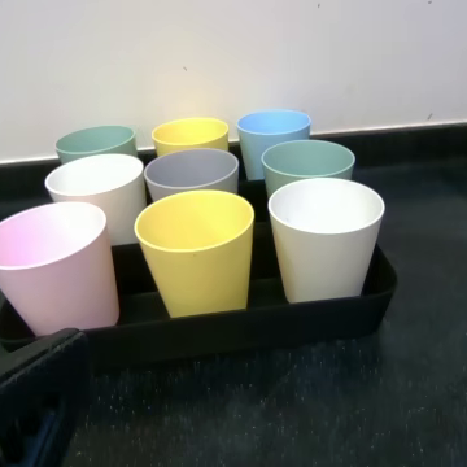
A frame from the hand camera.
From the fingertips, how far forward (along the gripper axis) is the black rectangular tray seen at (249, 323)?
13.9 centimeters
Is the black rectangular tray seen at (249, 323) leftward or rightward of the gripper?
left
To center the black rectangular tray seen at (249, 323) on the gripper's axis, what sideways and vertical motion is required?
left 2.0 centimeters; down 9.3 centimeters
